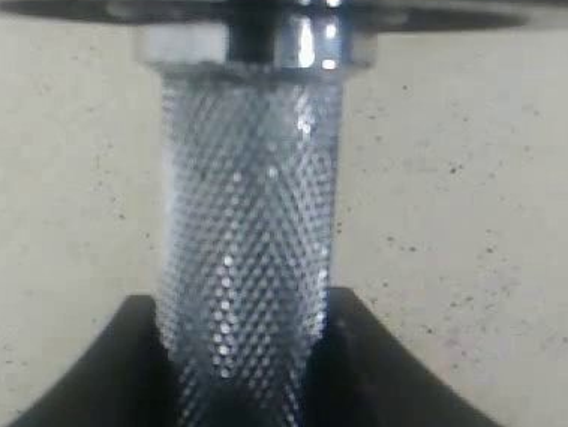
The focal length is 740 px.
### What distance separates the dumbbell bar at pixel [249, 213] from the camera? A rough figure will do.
10 centimetres

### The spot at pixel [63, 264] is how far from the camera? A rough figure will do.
20 centimetres

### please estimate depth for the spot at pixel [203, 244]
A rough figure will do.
10 centimetres

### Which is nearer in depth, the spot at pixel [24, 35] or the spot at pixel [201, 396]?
the spot at pixel [201, 396]

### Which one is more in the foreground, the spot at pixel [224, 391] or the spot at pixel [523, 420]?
the spot at pixel [224, 391]

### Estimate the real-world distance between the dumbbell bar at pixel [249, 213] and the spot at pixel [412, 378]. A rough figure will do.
3 centimetres

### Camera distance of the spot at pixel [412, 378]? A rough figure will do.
9 centimetres

